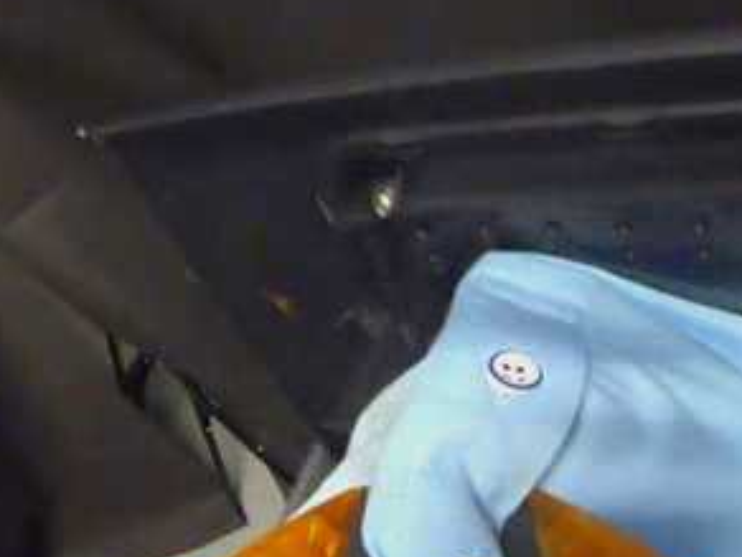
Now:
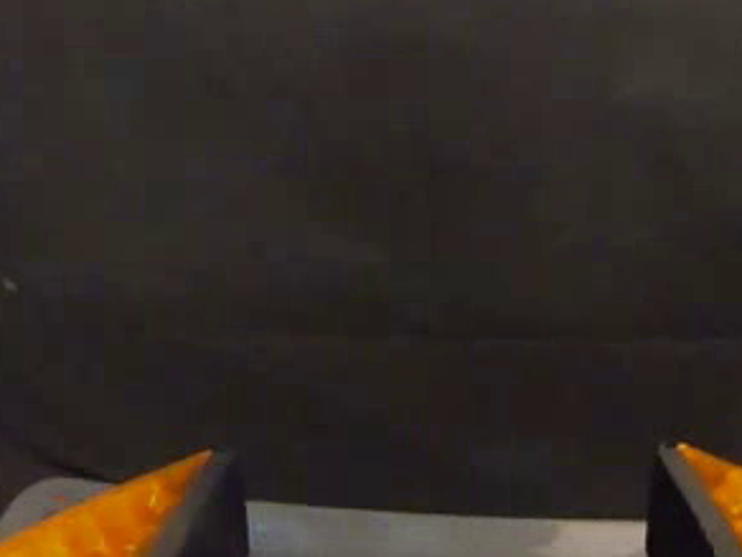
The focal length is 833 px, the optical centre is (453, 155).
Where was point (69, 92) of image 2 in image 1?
out of view
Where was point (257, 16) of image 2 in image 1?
out of view
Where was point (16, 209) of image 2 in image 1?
[336, 82]
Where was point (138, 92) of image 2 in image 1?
out of view
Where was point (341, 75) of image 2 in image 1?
out of view
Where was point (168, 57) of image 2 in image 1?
out of view
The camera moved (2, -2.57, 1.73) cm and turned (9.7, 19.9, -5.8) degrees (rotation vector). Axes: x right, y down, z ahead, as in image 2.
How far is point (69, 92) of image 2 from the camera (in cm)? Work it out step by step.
Match in image 1: out of view, so can't triangulate
Estimated depth ≈ 47.6 cm
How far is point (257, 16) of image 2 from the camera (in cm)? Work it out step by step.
Match in image 1: out of view, so can't triangulate
Estimated depth ≈ 44.8 cm
